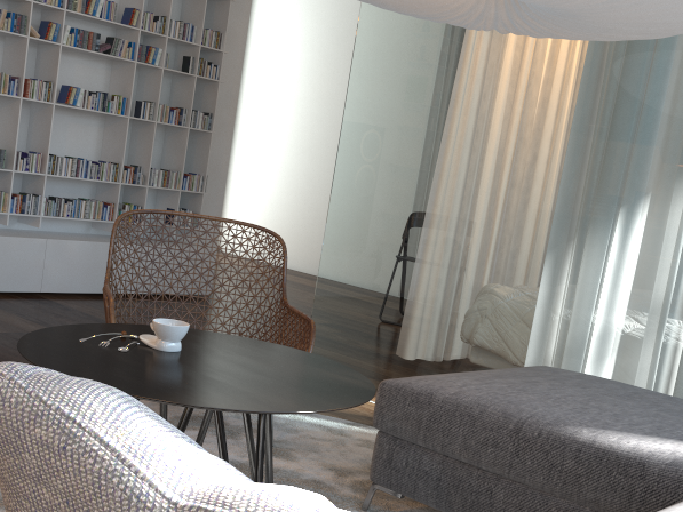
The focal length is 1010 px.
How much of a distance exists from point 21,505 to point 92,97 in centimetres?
559

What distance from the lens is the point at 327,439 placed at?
3.63 metres

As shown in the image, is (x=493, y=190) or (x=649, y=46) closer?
(x=649, y=46)

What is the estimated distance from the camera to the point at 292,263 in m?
9.25

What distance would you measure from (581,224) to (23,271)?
3.23 m

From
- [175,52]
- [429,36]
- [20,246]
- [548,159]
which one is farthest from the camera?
[175,52]

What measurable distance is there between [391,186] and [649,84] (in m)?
1.18

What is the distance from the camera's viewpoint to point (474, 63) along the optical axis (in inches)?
162

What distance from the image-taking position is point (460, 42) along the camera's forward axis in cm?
417

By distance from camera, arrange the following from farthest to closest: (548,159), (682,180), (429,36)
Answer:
(429,36)
(548,159)
(682,180)

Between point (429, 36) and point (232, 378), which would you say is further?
point (429, 36)

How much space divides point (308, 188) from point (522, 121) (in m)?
5.30

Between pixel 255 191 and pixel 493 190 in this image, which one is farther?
pixel 255 191

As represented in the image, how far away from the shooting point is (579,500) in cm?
249

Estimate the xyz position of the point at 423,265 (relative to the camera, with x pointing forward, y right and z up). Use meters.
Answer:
(4.24, 0.34, -0.04)

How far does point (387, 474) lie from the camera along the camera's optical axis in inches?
113

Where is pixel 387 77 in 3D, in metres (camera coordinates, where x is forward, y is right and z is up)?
(4.41, 0.20, 0.77)

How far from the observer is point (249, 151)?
381 inches

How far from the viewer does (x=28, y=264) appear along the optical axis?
5621 mm

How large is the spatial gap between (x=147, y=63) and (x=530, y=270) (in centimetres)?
321

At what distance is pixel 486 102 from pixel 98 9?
277cm

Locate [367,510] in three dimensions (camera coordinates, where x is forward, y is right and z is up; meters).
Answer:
(2.94, 0.08, -0.75)

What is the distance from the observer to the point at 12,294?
5.64 meters
